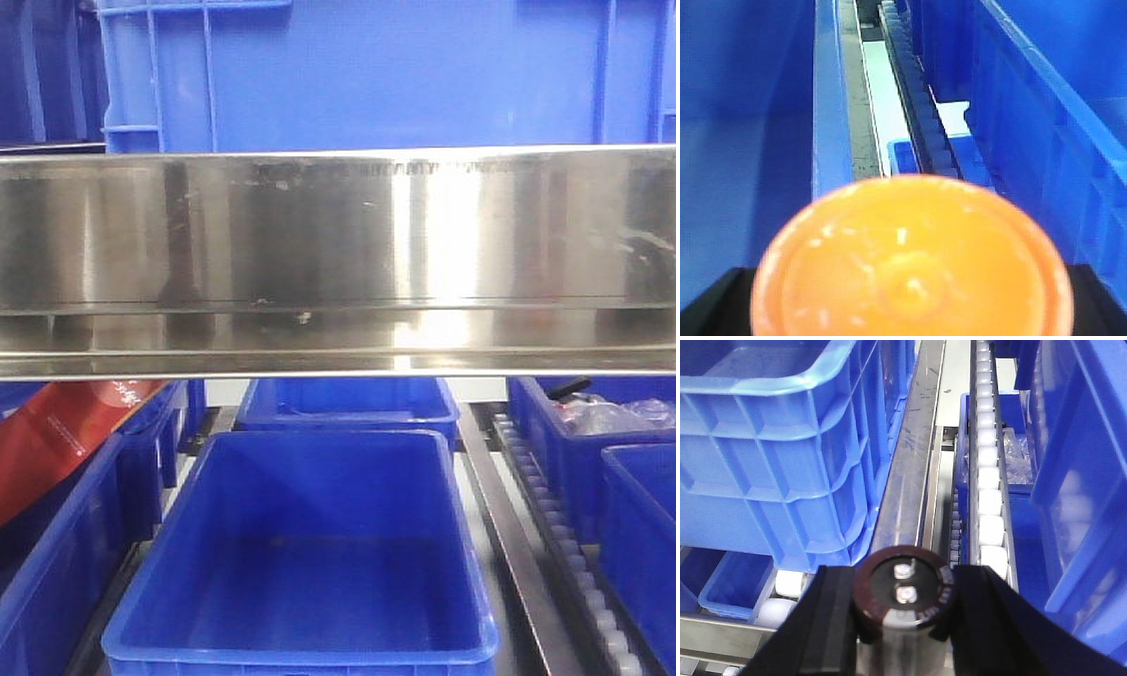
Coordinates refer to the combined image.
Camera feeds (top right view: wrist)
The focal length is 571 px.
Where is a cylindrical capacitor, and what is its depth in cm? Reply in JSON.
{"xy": [910, 295], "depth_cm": 8.6}
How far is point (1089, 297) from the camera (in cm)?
9.8
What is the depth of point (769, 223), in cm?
49.3
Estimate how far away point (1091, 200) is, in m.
0.339
